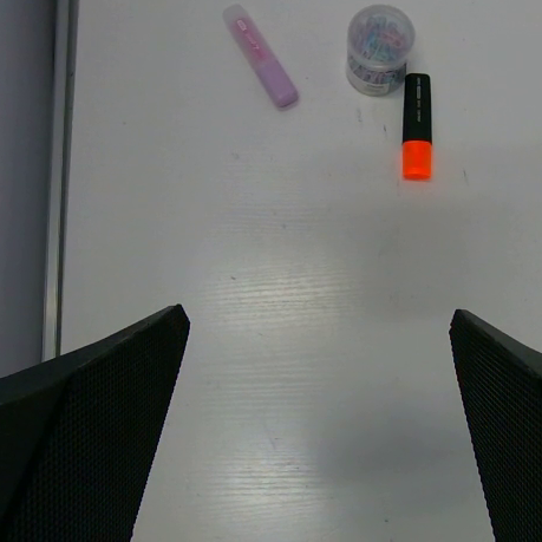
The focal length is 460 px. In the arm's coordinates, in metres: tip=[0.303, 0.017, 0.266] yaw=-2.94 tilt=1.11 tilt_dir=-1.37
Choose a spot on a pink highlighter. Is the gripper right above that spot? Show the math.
Pink highlighter: pixel (261, 70)
Where the gripper would land: (328, 348)
Gap right in the picture ≈ -0.067 m
Gap up in the picture ≈ 0.256 m
Picture right, in the arm's axes = (cos(yaw), sin(yaw)) = (cos(-2.94), sin(-2.94)) = (-0.980, -0.200)
Picture up, in the arm's axes = (-sin(yaw), cos(yaw)) = (0.200, -0.980)
Move = gap right * picture right + gap up * picture up = -0.067 * (-0.980, -0.200) + 0.256 * (0.200, -0.980) = (0.117, -0.237) m
New position = tip + move = (0.303, 0.017) + (0.117, -0.237) = (0.420, -0.220) m
Length of the move = sqrt(0.117^2 + (-0.237)^2) = 0.264 m
Lined up (within 0.02 m)? 0.264 >= 0.02, so no
